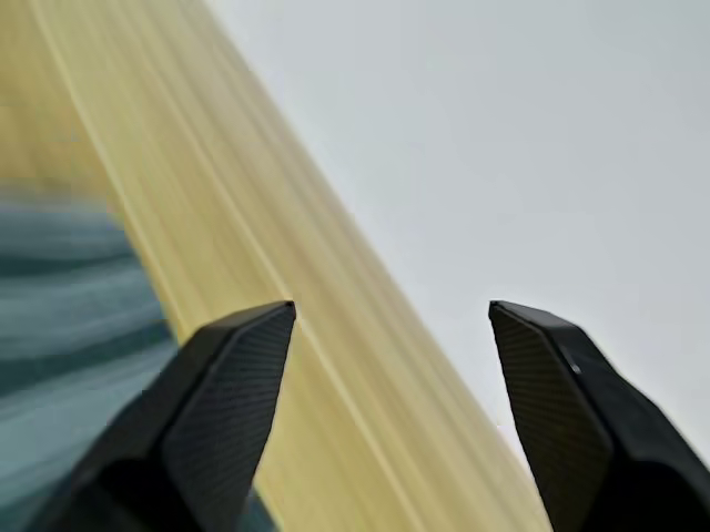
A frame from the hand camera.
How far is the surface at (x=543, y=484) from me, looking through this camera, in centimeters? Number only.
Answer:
7.0
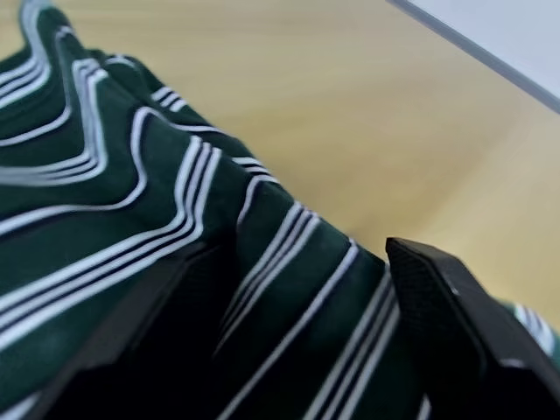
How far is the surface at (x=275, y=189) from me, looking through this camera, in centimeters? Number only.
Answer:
10.3
